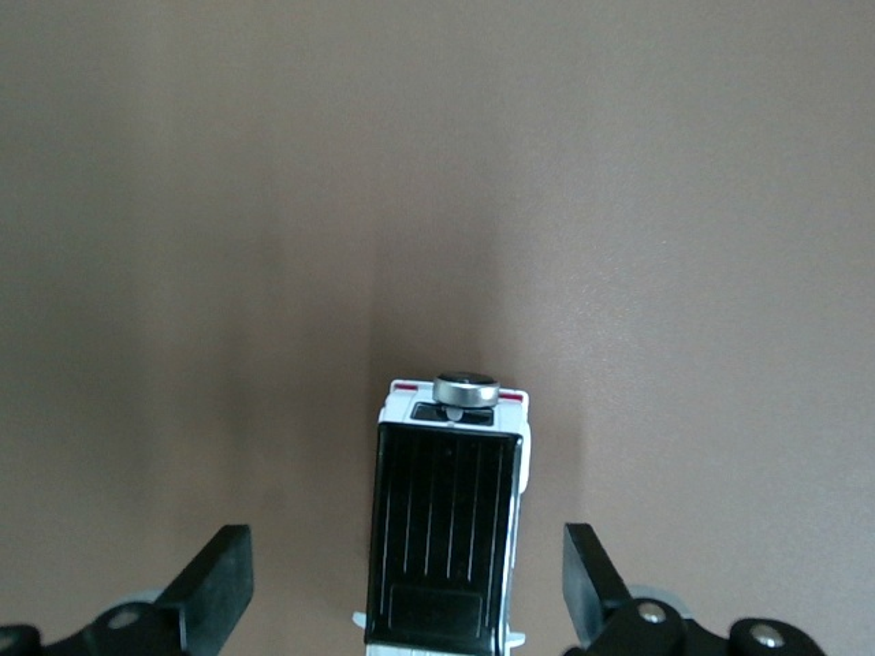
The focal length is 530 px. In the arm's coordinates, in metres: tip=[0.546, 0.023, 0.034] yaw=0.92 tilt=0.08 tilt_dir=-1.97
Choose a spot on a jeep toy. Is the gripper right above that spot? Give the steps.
Jeep toy: pixel (446, 535)
Spot straight below the gripper: (408, 534)
Offset right in the picture ~ 0.013 m
Offset up in the picture ~ 0.007 m
Picture right, in the arm's axes = (cos(yaw), sin(yaw)) = (cos(0.92), sin(0.92)) = (0.606, 0.796)
Picture up, in the arm's axes = (-sin(yaw), cos(yaw)) = (-0.796, 0.606)
Move = offset right * picture right + offset up * picture up = 0.013 * (0.606, 0.796) + 0.007 * (-0.796, 0.606) = (0.002, 0.015) m
Goal = tip + move = (0.546, 0.023) + (0.002, 0.015) = (0.548, 0.038) m
Length of the move = sqrt(0.002**2 + 0.015**2) = 0.015 m
Lined up (within 0.02 m)? 0.015 < 0.02, so yes
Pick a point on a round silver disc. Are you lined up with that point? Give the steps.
Round silver disc: pixel (466, 391)
Spot straight below the gripper: (408, 534)
Offset right in the picture ~ 0.019 m
Offset up in the picture ~ 0.045 m
Picture right, in the arm's axes = (cos(yaw), sin(yaw)) = (cos(0.92), sin(0.92)) = (0.606, 0.796)
Picture up, in the arm's axes = (-sin(yaw), cos(yaw)) = (-0.796, 0.606)
Move = offset right * picture right + offset up * picture up = 0.019 * (0.606, 0.796) + 0.045 * (-0.796, 0.606) = (-0.024, 0.042) m
Goal = tip + move = (0.546, 0.023) + (-0.024, 0.042) = (0.522, 0.065) m
Length of the move = sqrt((-0.024)**2 + 0.042**2) = 0.048 m
Lined up (within 0.02 m)? 0.048 >= 0.02, so no
